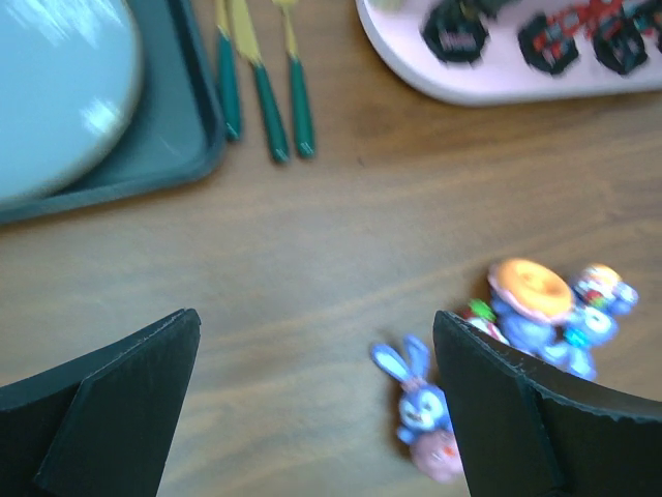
What forward distance along the approach axis separates the fingertips from the blue bunny at 424,409? (in millimeters) Reply in plain English.
Estimated 15 millimetres.
With respect to the gripper, is the blue bunny at 424,409 located on the left or on the right? Reply in plain English.
right
Where's the black rectangular tray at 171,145 relative to the claw, left or right? Reply in plain English.
Left for the black rectangular tray.
How far is the gold-and-green cutlery at 302,118 from my fingertips? (in millimeters) Reply in plain English.
That's about 200 millimetres.
Distance from the jaw tips to the black rectangular tray along the approach axis? (in millimeters) Reply in plain English.
About 168 millimetres along the axis.
